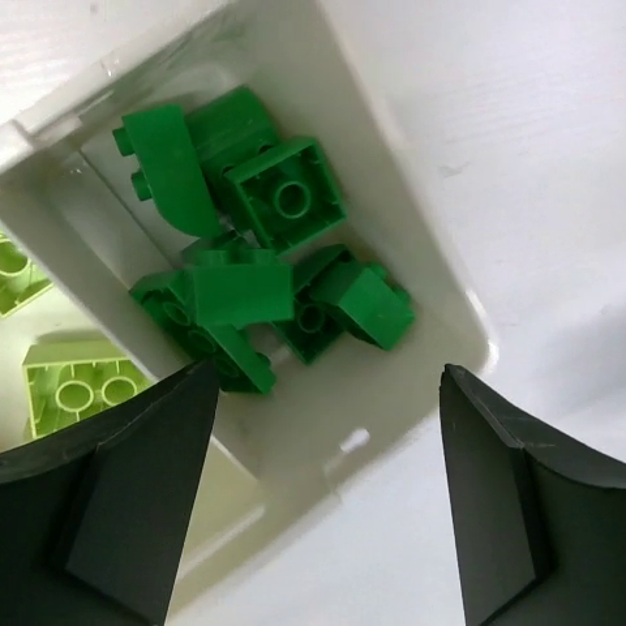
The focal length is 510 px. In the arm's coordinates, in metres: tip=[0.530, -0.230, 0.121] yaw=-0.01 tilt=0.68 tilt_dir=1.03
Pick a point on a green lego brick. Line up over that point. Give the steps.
Green lego brick: pixel (153, 136)
Spot straight below the gripper: (248, 293)
Gap right in the image ~ -0.037 m
Gap up in the image ~ 0.068 m
Image right, in the arm's axes = (cos(yaw), sin(yaw)) = (cos(-0.01), sin(-0.01)) = (1.000, -0.010)
Image up, in the arm's axes = (-sin(yaw), cos(yaw)) = (0.010, 1.000)
Move = gap right * image right + gap up * image up = -0.037 * (1.000, -0.010) + 0.068 * (0.010, 1.000) = (-0.036, 0.068) m
New position = tip + move = (0.530, -0.230) + (-0.036, 0.068) = (0.494, -0.162) m
Distance to move = sqrt((-0.036)**2 + 0.068**2) = 0.077 m
Already lined up (within 0.02 m)? 0.077 >= 0.02, so no
